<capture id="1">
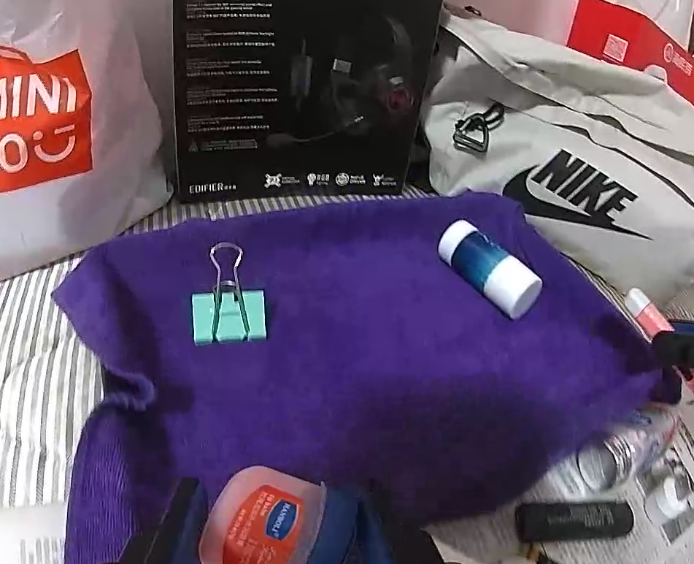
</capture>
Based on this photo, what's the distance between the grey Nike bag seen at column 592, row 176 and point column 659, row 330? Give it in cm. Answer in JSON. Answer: {"value_cm": 18.4}
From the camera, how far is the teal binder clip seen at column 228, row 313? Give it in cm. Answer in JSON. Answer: {"value_cm": 24.6}
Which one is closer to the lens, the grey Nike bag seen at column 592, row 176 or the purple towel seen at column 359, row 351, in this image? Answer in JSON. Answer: {"value": "purple towel"}
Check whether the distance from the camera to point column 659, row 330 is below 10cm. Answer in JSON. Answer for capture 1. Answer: {"value": false}
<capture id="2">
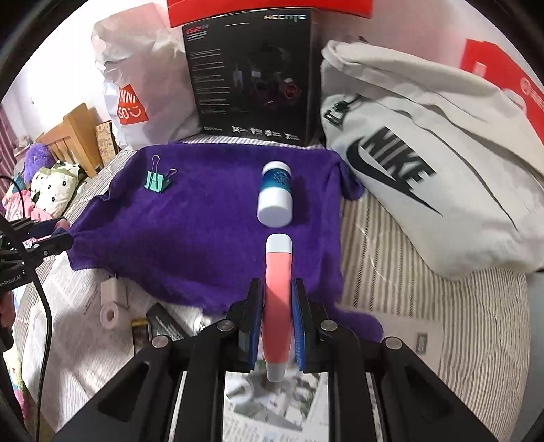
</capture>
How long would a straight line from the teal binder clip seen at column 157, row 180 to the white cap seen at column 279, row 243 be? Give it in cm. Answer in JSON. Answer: {"value_cm": 24.2}
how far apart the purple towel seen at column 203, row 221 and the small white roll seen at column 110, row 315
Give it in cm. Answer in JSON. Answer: {"value_cm": 15.5}
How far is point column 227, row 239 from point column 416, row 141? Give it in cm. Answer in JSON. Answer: {"value_cm": 22.8}
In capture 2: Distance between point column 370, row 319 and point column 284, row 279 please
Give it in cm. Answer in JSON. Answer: {"value_cm": 8.9}
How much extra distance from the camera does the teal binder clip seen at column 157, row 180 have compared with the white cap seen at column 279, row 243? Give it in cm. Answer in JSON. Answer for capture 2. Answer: {"value_cm": 14.9}
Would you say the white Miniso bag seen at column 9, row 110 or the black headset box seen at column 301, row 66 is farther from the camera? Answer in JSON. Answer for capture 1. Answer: {"value": "black headset box"}
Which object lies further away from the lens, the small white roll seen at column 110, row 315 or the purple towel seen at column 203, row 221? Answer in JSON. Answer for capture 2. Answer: {"value": "purple towel"}
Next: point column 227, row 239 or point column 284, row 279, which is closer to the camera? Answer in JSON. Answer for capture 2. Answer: {"value": "point column 284, row 279"}
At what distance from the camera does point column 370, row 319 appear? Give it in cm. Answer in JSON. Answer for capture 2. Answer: {"value_cm": 14.3}
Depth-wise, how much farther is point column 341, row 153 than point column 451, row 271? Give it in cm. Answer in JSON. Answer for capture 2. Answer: {"value_cm": 10.5}
